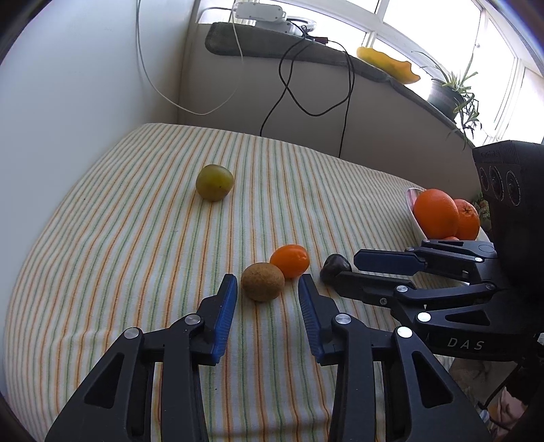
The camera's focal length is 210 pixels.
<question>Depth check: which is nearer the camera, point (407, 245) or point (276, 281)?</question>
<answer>point (276, 281)</answer>
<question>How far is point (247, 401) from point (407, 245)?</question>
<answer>229mm</answer>
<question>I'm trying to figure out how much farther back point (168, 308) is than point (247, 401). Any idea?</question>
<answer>27mm</answer>
